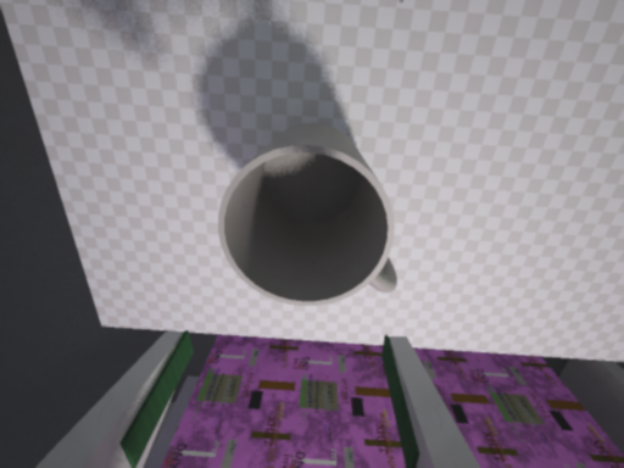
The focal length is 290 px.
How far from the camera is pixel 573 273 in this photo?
0.27 m

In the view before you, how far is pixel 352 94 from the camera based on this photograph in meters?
0.21

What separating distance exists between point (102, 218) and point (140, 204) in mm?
40

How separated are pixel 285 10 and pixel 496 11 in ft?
0.44

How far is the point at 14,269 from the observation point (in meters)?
1.21

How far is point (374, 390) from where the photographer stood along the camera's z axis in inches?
25.65

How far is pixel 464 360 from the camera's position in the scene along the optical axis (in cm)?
74.5

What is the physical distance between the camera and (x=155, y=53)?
0.20 m

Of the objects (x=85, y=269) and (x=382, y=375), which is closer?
(x=85, y=269)

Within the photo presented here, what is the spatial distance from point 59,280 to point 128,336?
0.37 metres

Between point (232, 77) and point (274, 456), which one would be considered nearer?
point (232, 77)

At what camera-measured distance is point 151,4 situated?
0.631 ft

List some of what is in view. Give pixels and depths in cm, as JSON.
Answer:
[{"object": "mug", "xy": [308, 219], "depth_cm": 25.0}]

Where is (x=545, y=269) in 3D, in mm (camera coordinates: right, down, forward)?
(212, 33, 268)

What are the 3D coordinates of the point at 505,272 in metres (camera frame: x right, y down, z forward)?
(0.177, 0.035, 0.270)

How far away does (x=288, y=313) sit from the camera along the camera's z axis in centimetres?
29.8

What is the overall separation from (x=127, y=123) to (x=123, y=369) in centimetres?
163.0

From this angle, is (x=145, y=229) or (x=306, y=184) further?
(x=145, y=229)
